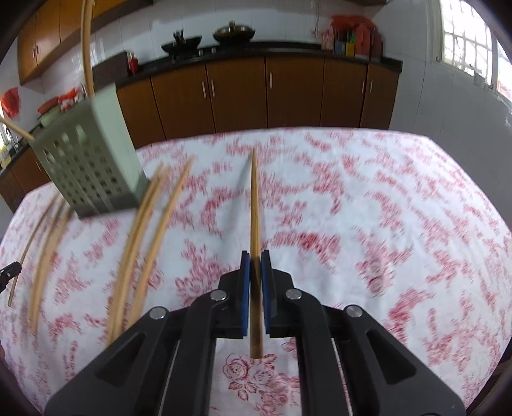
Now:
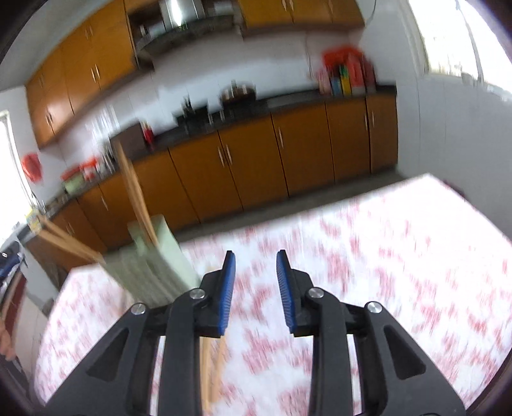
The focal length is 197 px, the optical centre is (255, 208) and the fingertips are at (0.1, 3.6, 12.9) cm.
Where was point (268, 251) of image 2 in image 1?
[238, 153]
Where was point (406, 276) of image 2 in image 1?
[413, 212]
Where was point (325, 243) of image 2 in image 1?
[311, 153]
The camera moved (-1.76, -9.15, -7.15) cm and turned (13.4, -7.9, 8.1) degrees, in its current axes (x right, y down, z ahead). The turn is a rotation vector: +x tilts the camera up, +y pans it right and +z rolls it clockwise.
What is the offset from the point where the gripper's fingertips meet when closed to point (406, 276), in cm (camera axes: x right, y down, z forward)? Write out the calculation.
Same point in image 1: (413, 212)
Lens distortion: too large to triangulate
Estimated depth: about 22.1 cm
Right of the camera: about 23.2 cm
Down from the camera: about 10.4 cm
Offset = (right, down, depth) - fingertips = (23.2, 10.4, 22.1) - (0.1, 3.6, 12.9) = (23.1, 6.8, 9.2) cm
Between the fingers? no
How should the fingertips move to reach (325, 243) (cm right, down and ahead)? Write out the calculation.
Same point in image 1: (311, 153)
Lens distortion: too large to triangulate
Estimated depth: about 33.7 cm
Right of the camera: about 12.7 cm
Down from the camera: about 6.3 cm
Offset = (right, down, depth) - fingertips = (12.7, 6.3, 33.7) - (0.1, 3.6, 12.9) = (12.6, 2.7, 20.8) cm
Between the fingers? no
